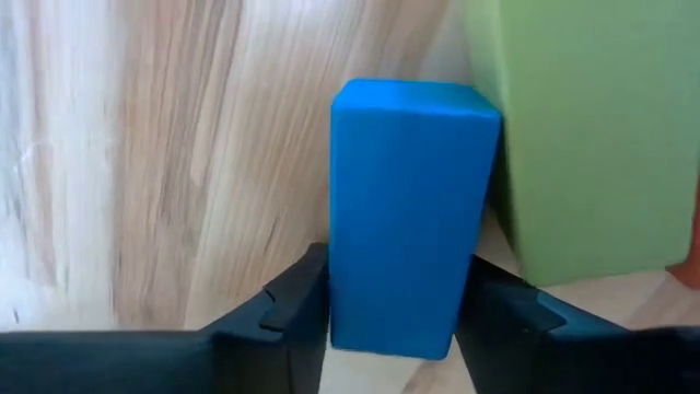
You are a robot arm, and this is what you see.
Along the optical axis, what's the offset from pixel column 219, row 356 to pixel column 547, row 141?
1.1 inches
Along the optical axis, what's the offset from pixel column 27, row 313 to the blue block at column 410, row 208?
-2.4 inches
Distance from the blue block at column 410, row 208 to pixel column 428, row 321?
1.2 inches
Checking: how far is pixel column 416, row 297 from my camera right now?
3.2 inches
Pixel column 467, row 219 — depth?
2.9 inches
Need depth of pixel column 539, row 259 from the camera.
2.8 inches
